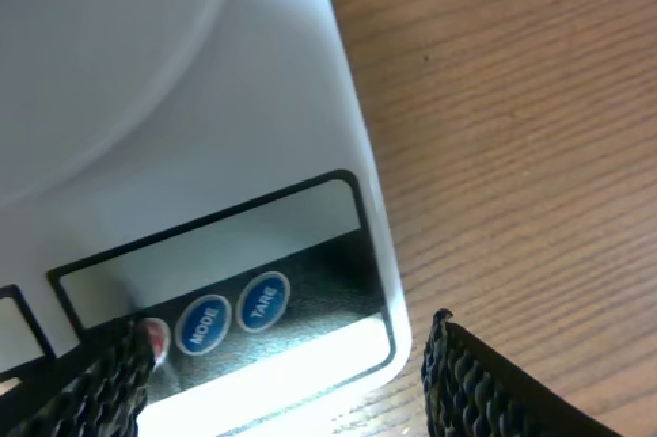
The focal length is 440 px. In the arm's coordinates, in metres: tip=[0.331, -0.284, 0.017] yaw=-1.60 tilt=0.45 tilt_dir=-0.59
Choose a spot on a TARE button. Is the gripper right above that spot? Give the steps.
TARE button: at (264, 300)
Where the gripper would land: (276, 333)
Error right in the picture ≈ -0.003 m
Error up in the picture ≈ 0.008 m
Picture right, in the arm's axes = (cos(yaw), sin(yaw)) = (cos(-1.60), sin(-1.60)) = (-0.029, -1.000)
Picture up, in the arm's axes = (-sin(yaw), cos(yaw)) = (1.000, -0.029)
Move = error right × picture right + error up × picture up = -0.003 × (-0.029, -1.000) + 0.008 × (1.000, -0.029) = (0.008, 0.003) m
Goal = tip + move = (0.331, -0.284) + (0.008, 0.003) = (0.339, -0.281) m
Length of the move = √(0.008² + 0.003²) = 0.009 m
Lined up (within 0.02 m)? 0.009 < 0.02, so yes
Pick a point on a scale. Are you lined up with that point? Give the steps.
Scale: at (113, 160)
Where the gripper would land: (276, 333)
Error right in the picture ≈ -0.035 m
Error up in the picture ≈ 0.040 m
Picture right, in the arm's axes = (cos(yaw), sin(yaw)) = (cos(-1.60), sin(-1.60)) = (-0.029, -1.000)
Picture up, in the arm's axes = (-sin(yaw), cos(yaw)) = (1.000, -0.029)
Move = error right × picture right + error up × picture up = -0.035 × (-0.029, -1.000) + 0.040 × (1.000, -0.029) = (0.041, 0.034) m
Goal = tip + move = (0.331, -0.284) + (0.041, 0.034) = (0.372, -0.250) m
Length of the move = √(0.041² + 0.034²) = 0.053 m
Lined up (within 0.02 m)? 0.053 ≥ 0.02, so no
